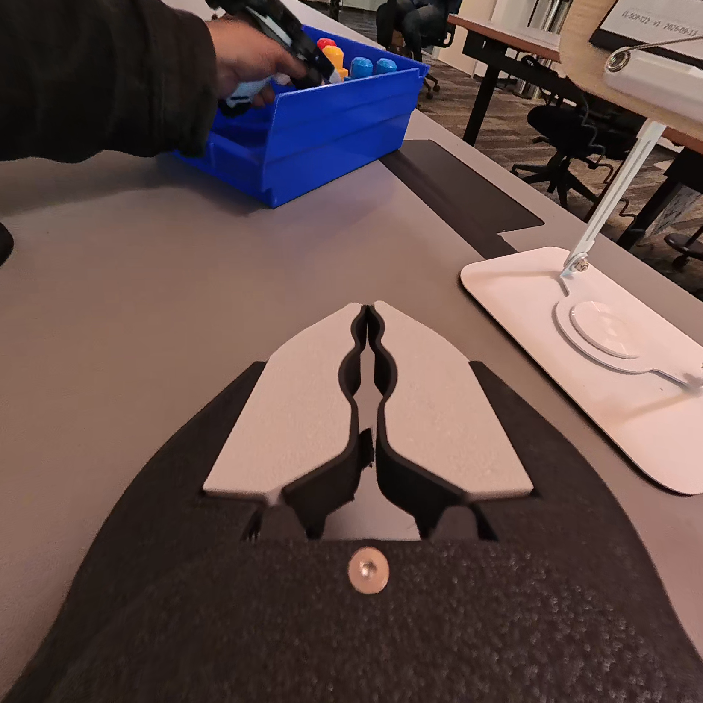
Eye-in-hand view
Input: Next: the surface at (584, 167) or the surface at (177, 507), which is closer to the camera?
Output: surface at (177, 507)
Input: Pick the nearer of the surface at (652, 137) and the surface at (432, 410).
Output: surface at (432, 410)
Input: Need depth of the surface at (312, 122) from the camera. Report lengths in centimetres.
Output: 29.8
